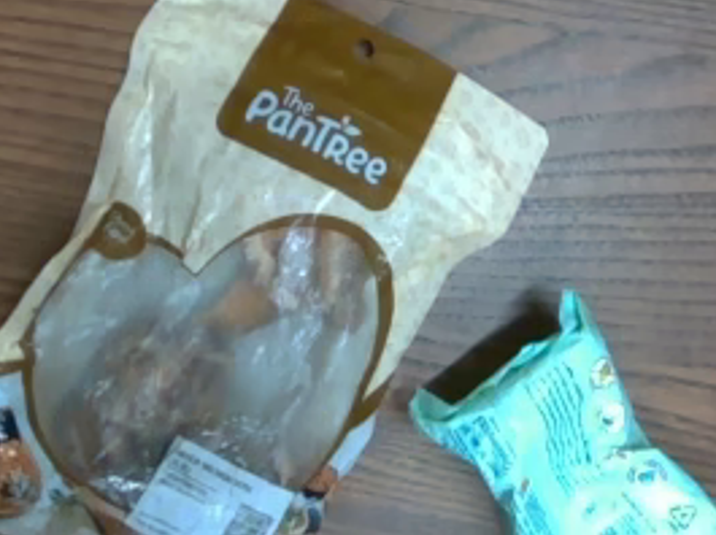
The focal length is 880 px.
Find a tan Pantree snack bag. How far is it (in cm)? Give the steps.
Location: (317, 166)
Edges: (77, 224), (385, 381)
Size in pixels = sqrt((385 - 77)**2 + (381 - 224)**2) = 346 px
Actual size ~ 13.0 cm
Distance = focal length * actual size / size in pixels = 880 * 13.0 / 346 = 33.1 cm
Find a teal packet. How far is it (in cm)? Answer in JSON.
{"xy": [617, 520], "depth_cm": 31.1}
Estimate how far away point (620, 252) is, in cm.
33.5
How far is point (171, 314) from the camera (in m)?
0.314
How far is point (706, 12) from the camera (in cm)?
33.2
